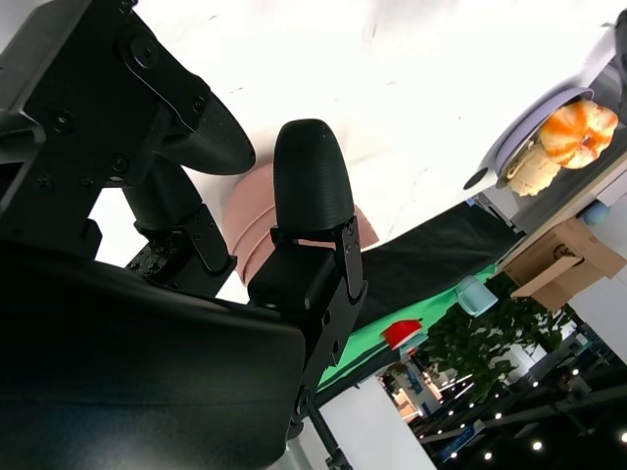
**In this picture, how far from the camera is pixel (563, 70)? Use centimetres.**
~58.0 centimetres

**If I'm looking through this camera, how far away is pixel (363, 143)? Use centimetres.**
~42.7 centimetres

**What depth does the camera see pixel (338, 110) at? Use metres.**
~0.355 metres

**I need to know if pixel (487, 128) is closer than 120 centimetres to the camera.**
Yes

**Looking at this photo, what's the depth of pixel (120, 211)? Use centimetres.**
~30.0 centimetres

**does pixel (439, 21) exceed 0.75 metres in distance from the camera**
No

